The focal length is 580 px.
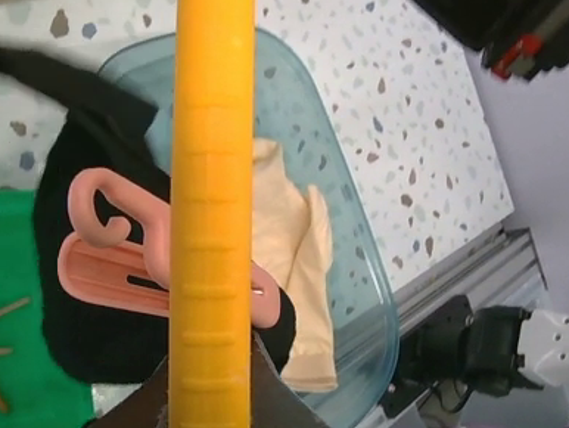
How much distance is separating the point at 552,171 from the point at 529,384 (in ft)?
1.21

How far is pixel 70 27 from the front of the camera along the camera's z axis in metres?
0.49

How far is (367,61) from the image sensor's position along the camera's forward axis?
72.2 cm

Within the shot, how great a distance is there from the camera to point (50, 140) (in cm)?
46.3

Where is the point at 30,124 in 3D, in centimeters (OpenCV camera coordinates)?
(-20.5, -7.2, 45.5)

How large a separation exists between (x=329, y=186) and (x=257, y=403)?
0.56 meters

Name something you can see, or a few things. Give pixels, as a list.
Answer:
- pink clip [121,269]
- yellow hanger [214,148]

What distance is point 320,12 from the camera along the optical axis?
68.4 cm

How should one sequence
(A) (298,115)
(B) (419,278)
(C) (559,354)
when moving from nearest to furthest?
(C) (559,354) < (A) (298,115) < (B) (419,278)

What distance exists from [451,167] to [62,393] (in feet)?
1.93

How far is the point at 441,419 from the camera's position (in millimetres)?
683

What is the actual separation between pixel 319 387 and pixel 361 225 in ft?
0.55

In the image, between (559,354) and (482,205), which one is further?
(482,205)

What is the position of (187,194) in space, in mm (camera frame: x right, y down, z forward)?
(-13, -3, 74)

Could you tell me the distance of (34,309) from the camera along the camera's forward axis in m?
0.43

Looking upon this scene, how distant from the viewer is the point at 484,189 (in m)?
0.83

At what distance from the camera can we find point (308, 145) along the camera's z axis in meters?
0.64

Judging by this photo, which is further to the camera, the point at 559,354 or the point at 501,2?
the point at 559,354
